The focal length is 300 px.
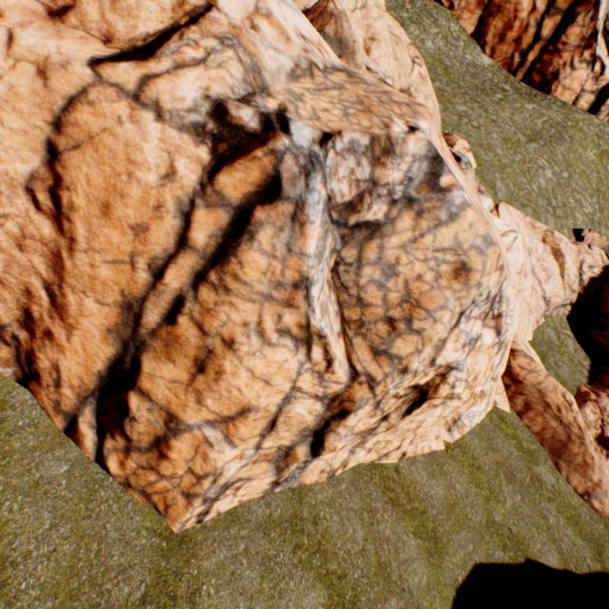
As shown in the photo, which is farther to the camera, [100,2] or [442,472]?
[442,472]

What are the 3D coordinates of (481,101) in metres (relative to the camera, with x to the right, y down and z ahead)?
(15.54, -17.78, 26.66)

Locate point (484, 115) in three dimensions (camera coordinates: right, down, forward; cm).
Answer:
(1493, -1564, 2522)

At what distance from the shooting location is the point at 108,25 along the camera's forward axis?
5.56m

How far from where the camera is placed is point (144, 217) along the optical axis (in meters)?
5.31

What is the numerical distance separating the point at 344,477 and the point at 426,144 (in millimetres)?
8667

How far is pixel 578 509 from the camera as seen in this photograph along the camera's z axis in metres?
11.1

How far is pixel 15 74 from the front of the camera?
5.08 metres

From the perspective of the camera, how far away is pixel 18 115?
5.14 meters

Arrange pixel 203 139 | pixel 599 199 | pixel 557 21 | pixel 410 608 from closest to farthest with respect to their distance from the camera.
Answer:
pixel 203 139 → pixel 410 608 → pixel 599 199 → pixel 557 21

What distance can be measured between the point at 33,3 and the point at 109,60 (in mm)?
2141

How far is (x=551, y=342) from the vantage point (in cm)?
1728

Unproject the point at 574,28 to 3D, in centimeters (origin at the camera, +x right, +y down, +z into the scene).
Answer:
(2582, -2645, 2914)

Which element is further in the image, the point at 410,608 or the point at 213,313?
the point at 410,608

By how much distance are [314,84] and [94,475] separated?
9.57 m

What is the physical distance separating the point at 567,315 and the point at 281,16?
22536 mm

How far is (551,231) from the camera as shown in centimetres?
1883

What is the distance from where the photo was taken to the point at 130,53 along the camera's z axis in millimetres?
5359

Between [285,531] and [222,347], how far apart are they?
5.22m

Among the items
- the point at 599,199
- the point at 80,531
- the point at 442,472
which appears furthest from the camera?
the point at 599,199

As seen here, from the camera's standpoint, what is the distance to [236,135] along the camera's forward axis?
16.3ft

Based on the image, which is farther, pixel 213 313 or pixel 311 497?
pixel 311 497

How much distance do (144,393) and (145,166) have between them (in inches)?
169
